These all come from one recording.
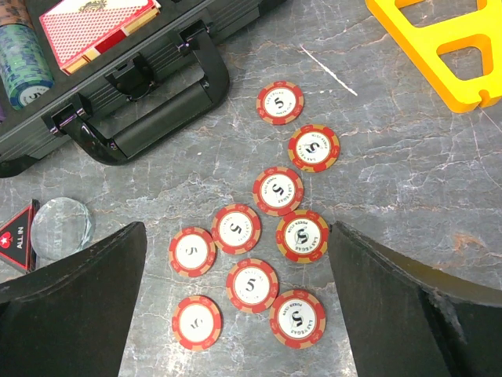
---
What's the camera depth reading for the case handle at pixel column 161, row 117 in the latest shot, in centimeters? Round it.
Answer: Approx. 28 cm.
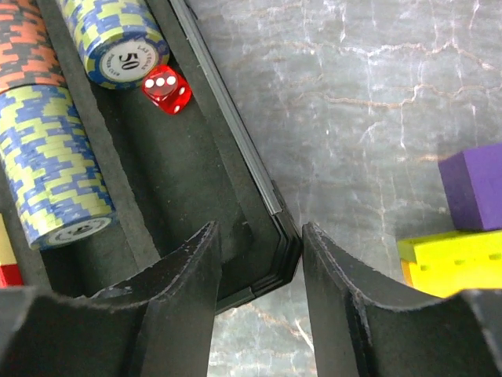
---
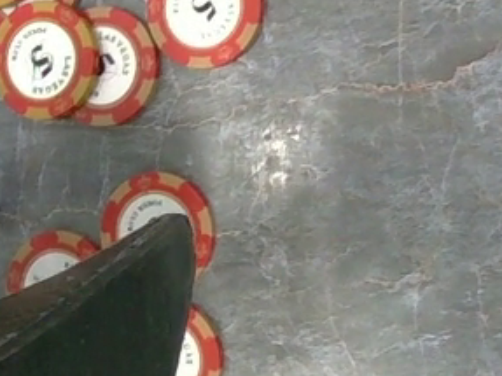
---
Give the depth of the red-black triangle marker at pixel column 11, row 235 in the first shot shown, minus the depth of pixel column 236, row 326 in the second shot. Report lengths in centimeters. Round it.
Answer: 11 cm.
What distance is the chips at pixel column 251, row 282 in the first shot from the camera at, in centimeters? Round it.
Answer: Approx. 25 cm.
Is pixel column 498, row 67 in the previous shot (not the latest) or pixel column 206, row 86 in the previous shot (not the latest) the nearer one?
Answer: Pixel column 206, row 86 in the previous shot (not the latest).
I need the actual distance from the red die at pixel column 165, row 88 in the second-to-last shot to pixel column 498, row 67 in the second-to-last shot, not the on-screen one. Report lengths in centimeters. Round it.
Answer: Approx. 18 cm.
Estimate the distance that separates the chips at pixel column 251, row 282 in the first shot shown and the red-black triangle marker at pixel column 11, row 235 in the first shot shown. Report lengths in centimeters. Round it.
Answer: Approx. 23 cm.
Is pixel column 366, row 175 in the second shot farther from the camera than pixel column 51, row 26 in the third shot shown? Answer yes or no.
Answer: No.
